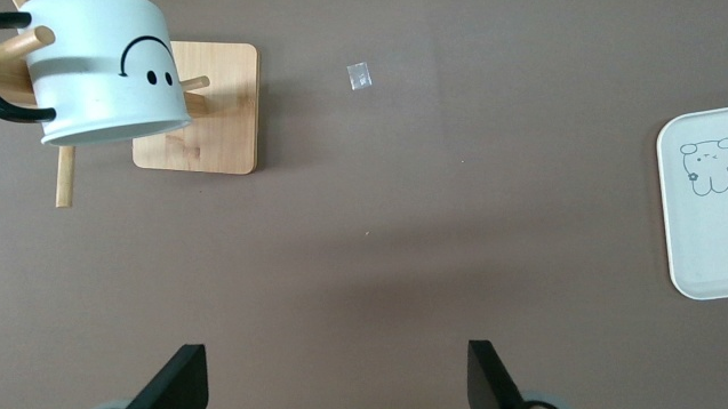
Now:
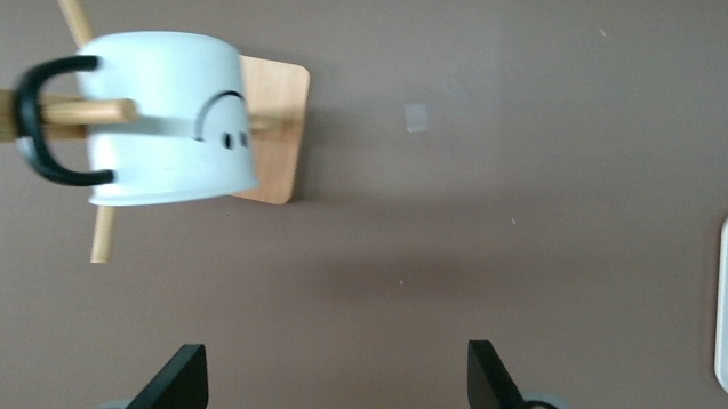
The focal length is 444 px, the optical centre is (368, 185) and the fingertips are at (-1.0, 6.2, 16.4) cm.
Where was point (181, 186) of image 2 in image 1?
[113, 115]
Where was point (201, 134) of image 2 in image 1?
[125, 70]
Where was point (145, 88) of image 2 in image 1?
[71, 33]
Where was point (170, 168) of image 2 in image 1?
[100, 100]
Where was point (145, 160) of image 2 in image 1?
[78, 94]
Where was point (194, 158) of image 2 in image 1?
[121, 91]
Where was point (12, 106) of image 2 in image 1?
out of view
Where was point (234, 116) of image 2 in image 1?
[158, 59]
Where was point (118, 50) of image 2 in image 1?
[46, 5]
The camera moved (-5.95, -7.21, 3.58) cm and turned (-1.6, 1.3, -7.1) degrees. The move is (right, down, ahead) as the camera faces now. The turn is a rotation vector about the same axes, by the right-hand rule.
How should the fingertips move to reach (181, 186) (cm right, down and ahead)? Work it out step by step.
Same point in image 1: (113, 115)
Lens distortion: small
Corrected for the turn = (113, 115) rotated by (1.6, -1.3, 7.1) degrees = (110, 69)
Parallax in y = 69 - 186 = -117 px
Pixels from centre = 69 - 185 = -116 px
Depth = (focal length * move down - pixels from centre * move ahead) / parallax = (444 * (-7.21) - (-116) * 3.58) / (-117) = (-3201.24 - (-415.28)) / (-117) = -2785.96 / (-117) = 23.8 cm
Right of the camera = (x - centre x) * depth / focal length = (181 - 368) * 23.8 / 444 = -10.0 cm
Down from the camera = (y - centre y) * depth / focal length = (186 - 185) * 23.8 / 444 = 0.1 cm
Offset = (right, down, depth) - fingertips = (-10.0, 0.1, 23.8) - (-1.0, 6.2, 16.4) = (-9.0, -6.1, 7.4) cm
Between the fingers? no
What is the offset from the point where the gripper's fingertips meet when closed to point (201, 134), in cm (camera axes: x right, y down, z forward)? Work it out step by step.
Same point in image 1: (125, 70)
Lens distortion: small
Corrected for the turn = (125, 70) rotated by (1.6, -1.3, 7.1) degrees = (127, 25)
Parallax in y = 25 - 134 = -109 px
Pixels from centre = 25 - 185 = -160 px
Depth = (focal length * move down - pixels from centre * move ahead) / parallax = (444 * (-7.21) - (-160) * 3.58) / (-109) = (-3201.24 - (-572.8)) / (-109) = -2628.44 / (-109) = 24.1 cm
Right of the camera = (x - centre x) * depth / focal length = (201 - 368) * 24.1 / 444 = -9.1 cm
Down from the camera = (y - centre y) * depth / focal length = (134 - 185) * 24.1 / 444 = -2.8 cm
Offset = (right, down, depth) - fingertips = (-9.1, -2.8, 24.1) - (-1.0, 6.2, 16.4) = (-8.1, -9.0, 7.7) cm
Between the fingers? no
